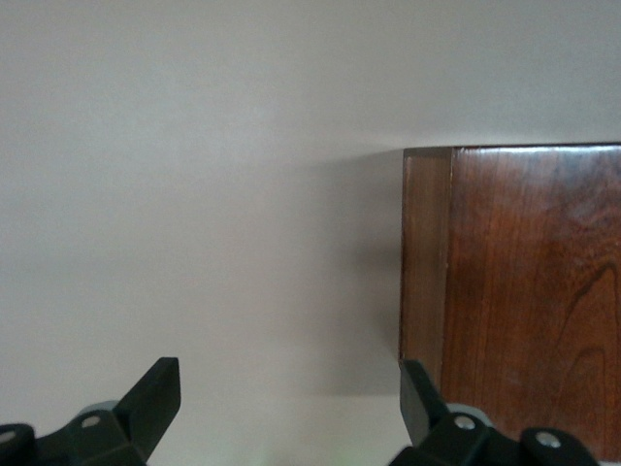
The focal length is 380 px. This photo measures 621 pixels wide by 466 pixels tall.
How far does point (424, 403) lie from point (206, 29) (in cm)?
56.1

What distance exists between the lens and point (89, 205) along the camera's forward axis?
579 millimetres

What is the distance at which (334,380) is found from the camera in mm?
632

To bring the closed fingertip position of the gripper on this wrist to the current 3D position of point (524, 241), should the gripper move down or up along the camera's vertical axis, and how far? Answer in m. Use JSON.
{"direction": "up", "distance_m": 0.058}

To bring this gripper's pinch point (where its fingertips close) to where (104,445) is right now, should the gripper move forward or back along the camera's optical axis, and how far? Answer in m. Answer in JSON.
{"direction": "back", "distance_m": 0.070}

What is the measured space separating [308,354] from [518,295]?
35.8cm

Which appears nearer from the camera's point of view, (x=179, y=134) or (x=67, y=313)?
(x=179, y=134)

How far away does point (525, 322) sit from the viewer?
0.376m

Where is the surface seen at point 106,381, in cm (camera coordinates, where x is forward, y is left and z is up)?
(64.2, 35.7, -24.8)

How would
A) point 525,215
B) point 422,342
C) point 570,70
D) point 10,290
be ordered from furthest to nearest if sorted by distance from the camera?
point 10,290 > point 570,70 > point 422,342 > point 525,215

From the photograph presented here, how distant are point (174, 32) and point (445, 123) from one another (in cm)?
40.7

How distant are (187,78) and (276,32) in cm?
14.1

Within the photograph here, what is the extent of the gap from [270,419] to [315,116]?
0.511 m

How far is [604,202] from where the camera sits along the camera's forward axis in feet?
1.146

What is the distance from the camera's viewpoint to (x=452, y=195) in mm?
352

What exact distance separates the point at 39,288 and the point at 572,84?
873mm

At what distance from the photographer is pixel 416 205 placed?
0.489m

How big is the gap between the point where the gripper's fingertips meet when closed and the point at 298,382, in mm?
506

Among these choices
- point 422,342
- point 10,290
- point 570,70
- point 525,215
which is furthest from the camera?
point 10,290

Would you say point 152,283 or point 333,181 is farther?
point 152,283

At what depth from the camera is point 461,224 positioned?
0.357m

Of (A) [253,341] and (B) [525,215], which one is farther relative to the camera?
(A) [253,341]

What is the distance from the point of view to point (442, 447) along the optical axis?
95 mm

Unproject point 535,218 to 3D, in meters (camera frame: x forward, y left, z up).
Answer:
(0.354, -0.210, 0.017)

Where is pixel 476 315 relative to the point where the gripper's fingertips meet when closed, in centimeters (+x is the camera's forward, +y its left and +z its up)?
(21.2, -17.4, -1.6)

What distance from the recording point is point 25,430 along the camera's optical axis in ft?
0.321

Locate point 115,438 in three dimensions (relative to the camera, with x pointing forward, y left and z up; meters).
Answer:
(0.097, 0.052, -0.052)
